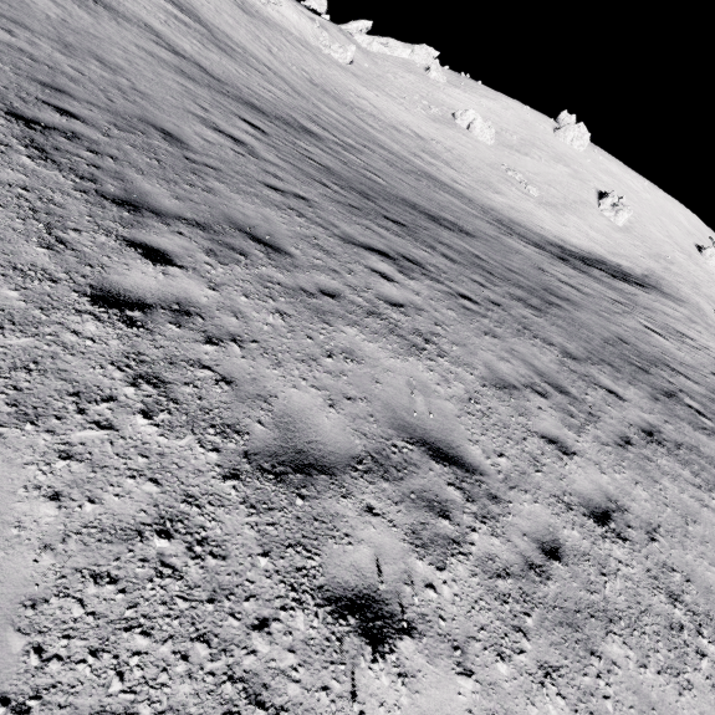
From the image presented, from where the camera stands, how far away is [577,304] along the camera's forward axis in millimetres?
14977

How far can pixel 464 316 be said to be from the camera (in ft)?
25.8

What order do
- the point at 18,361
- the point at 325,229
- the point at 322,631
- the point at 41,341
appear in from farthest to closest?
the point at 325,229 → the point at 41,341 → the point at 18,361 → the point at 322,631

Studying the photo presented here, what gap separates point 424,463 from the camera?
13.3 feet

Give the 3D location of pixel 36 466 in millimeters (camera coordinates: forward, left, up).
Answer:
(2379, 1862, -631)

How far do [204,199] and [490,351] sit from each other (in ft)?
17.8

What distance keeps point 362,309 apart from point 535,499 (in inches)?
132

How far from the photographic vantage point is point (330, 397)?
4066mm

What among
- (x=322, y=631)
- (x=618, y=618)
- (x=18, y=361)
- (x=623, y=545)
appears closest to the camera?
(x=322, y=631)

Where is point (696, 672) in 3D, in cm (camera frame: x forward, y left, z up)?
(378, -320, -295)

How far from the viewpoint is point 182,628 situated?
2175 mm

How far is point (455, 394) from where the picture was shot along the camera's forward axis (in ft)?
17.5

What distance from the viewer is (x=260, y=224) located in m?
6.60

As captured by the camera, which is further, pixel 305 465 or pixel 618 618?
pixel 618 618

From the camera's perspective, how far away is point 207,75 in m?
15.2

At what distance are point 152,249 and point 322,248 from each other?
10.5ft

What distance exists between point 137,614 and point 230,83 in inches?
774

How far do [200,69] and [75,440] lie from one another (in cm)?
1812

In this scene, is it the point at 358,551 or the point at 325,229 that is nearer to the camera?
the point at 358,551

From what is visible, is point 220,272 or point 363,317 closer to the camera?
point 220,272

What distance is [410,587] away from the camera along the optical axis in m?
2.98

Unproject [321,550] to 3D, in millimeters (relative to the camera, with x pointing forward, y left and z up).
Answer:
(2851, 249, -1349)

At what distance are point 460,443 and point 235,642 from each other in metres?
3.05
